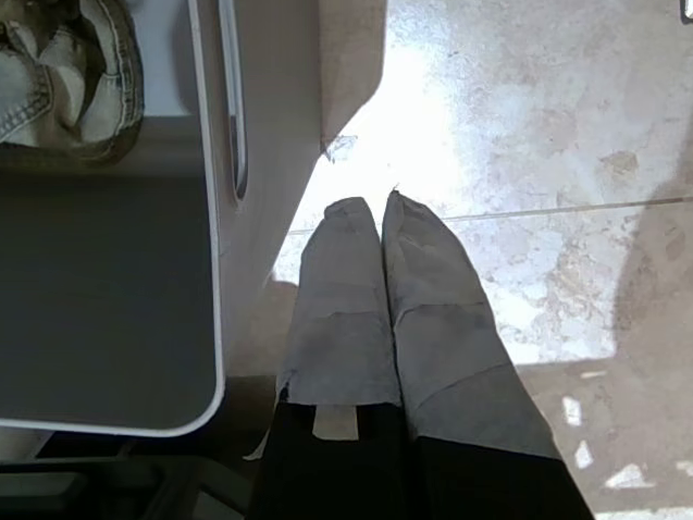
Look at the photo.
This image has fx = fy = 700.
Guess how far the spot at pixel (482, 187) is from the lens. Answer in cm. 53.1 cm
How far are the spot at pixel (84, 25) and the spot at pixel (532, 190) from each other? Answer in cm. 34.5 cm
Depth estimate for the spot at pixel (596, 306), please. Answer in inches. 22.0 in
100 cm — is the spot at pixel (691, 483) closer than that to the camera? yes
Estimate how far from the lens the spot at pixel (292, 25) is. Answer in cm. 36.1 cm
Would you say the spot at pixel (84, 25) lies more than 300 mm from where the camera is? yes
